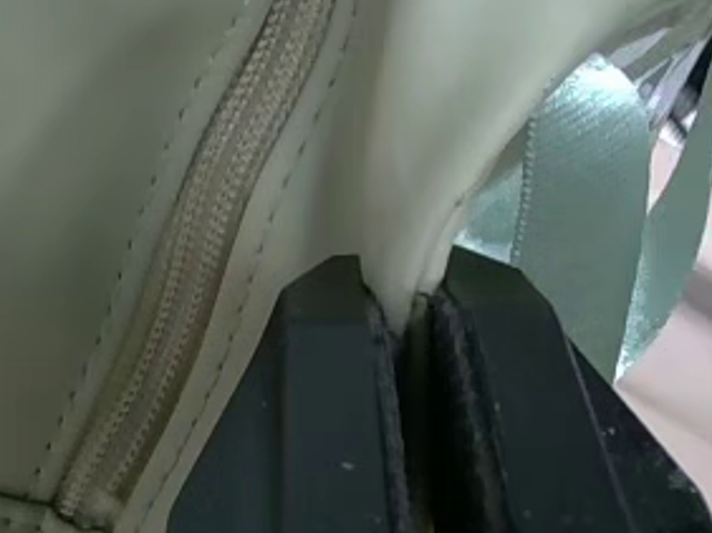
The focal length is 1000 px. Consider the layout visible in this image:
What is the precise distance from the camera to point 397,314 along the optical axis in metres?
0.092

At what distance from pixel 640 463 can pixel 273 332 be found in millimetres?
30

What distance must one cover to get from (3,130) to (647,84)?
0.256 ft

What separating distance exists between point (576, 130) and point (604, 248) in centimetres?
1.6

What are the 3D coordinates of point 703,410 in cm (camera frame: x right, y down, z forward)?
(14.8, 6.2, 43.5)

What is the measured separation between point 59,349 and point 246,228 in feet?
0.087

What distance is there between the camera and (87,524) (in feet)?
0.368

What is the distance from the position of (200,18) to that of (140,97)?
1.1 cm

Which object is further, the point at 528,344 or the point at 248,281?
the point at 248,281

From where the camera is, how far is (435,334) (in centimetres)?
8.4

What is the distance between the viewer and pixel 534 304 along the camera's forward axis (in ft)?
0.268

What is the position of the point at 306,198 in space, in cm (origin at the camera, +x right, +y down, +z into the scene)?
(-0.5, -0.7, 10.5)

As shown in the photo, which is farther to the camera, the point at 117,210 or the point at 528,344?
the point at 117,210

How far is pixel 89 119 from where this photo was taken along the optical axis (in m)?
0.108

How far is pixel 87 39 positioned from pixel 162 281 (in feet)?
0.092

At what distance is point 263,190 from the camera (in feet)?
0.349

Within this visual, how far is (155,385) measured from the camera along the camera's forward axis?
11.1 centimetres

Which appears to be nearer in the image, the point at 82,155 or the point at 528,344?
the point at 528,344

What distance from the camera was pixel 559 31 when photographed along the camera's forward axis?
0.337 feet

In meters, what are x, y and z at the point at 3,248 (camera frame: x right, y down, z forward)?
(-0.040, -0.002, 0.111)

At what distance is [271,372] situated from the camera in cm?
7.4
